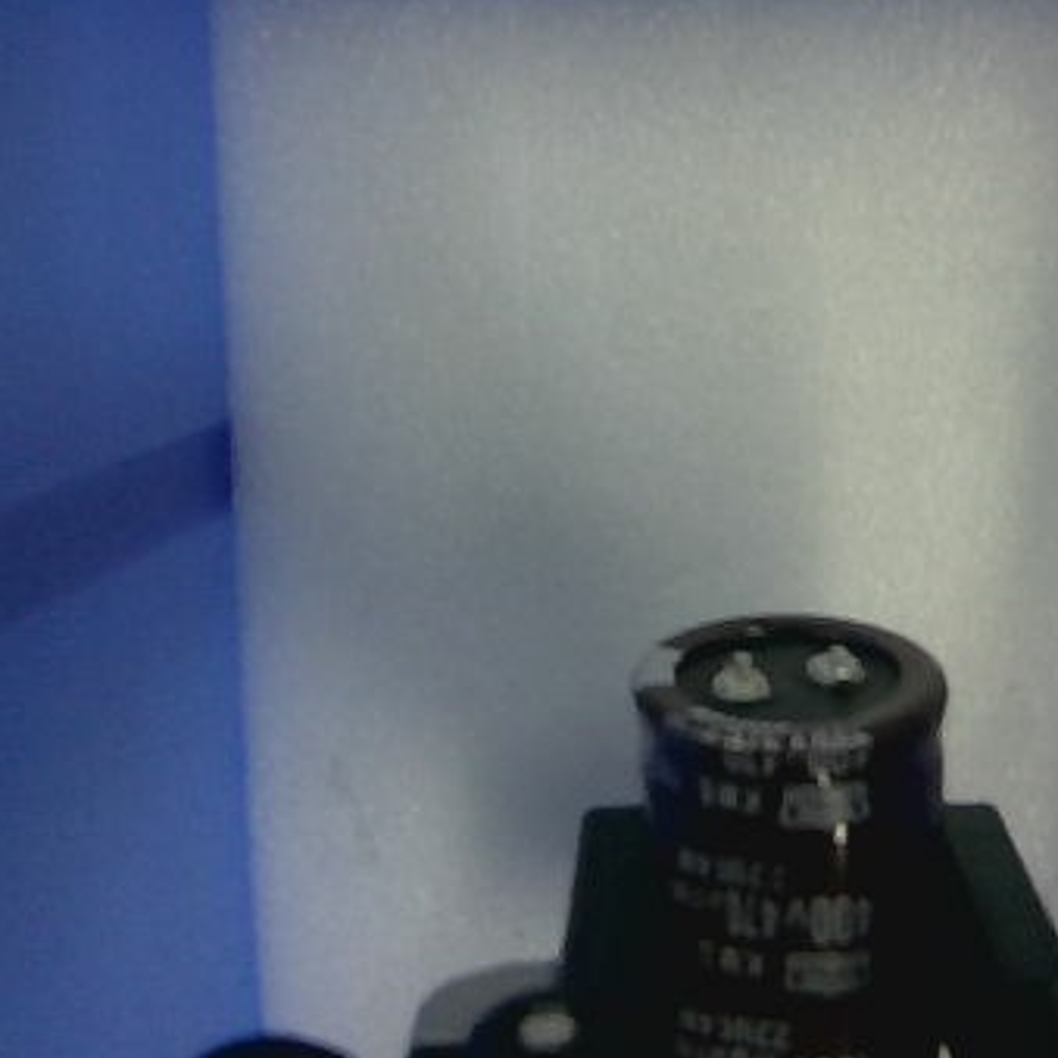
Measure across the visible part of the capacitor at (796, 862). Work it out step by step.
True span ≈ 2.6 cm
Opposite edges: (660, 862), (928, 862)
Span in pixels = 928 − 660 = 268 px
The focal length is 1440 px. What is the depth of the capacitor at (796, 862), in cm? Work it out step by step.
Distance = focal length × true span / span in pixels = 1440 × 2.6 / 268 = 14.0 cm
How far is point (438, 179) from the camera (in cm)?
19.1
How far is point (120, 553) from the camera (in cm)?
17.0
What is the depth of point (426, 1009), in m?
0.127
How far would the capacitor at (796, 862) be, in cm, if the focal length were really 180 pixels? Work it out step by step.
Distance = focal length × true span / span in pixels = 180 × 2.6 / 268 = 1.7 cm
